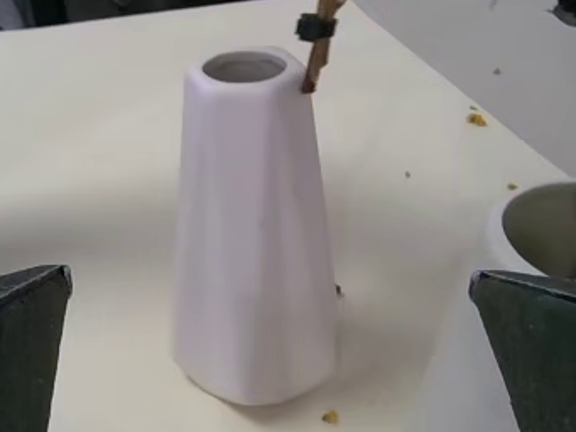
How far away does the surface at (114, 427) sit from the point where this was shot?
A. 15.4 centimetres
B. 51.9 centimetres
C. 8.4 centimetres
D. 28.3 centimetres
D
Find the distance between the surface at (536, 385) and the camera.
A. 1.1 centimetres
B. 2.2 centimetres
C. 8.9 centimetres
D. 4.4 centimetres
C
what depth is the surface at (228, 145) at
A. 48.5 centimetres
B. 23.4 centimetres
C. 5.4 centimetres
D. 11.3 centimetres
B
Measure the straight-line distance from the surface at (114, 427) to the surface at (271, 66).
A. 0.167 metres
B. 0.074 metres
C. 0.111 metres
A
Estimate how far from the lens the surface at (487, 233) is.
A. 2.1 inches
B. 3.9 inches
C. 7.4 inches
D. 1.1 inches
C
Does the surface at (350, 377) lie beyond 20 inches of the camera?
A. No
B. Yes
A
